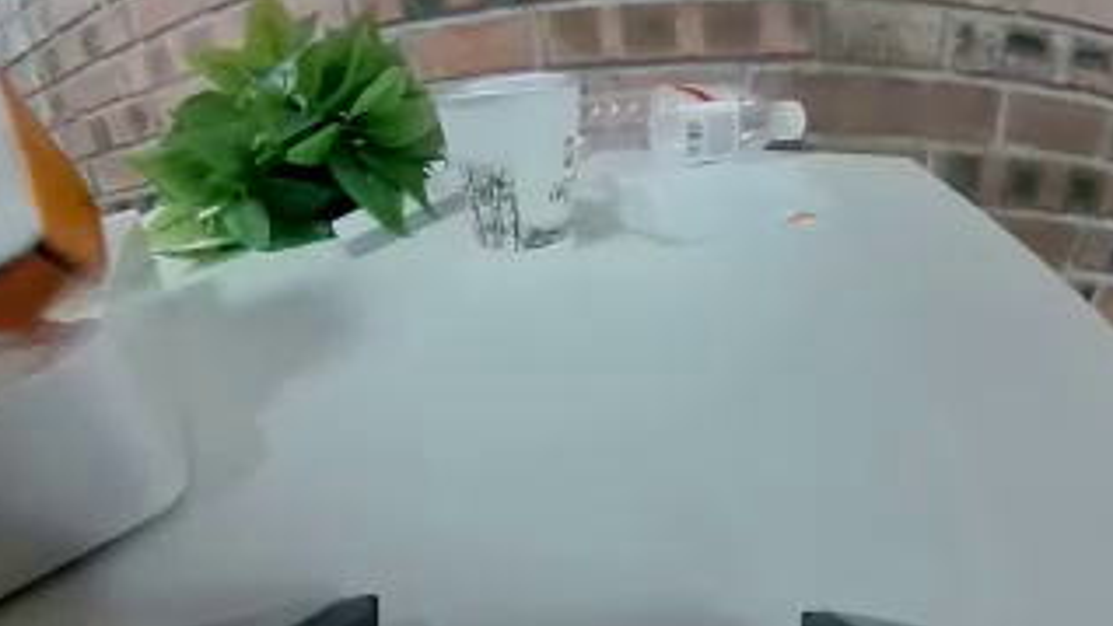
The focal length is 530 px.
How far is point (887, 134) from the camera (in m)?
0.368
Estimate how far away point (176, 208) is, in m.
0.278
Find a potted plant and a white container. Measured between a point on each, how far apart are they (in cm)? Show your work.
Potted plant: pixel (306, 127), depth ≈ 27.0 cm
White container: pixel (509, 127), depth ≈ 22.6 cm
Difference in the image plane ≈ 13.3 cm
Depth difference = 27.0 - 22.6 = 4.4 cm
Straight-line distance = √(difference in the image plane² + depth difference²) = √(13.3² + 4.4²) = 14.0 cm
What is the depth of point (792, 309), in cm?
20.5
